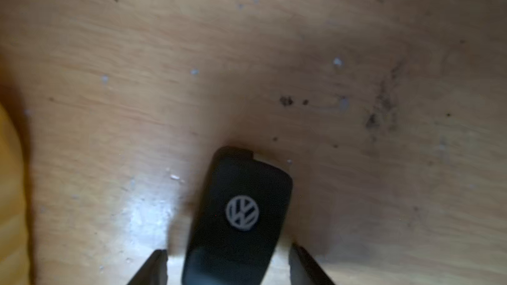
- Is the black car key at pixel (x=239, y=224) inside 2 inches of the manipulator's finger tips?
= yes
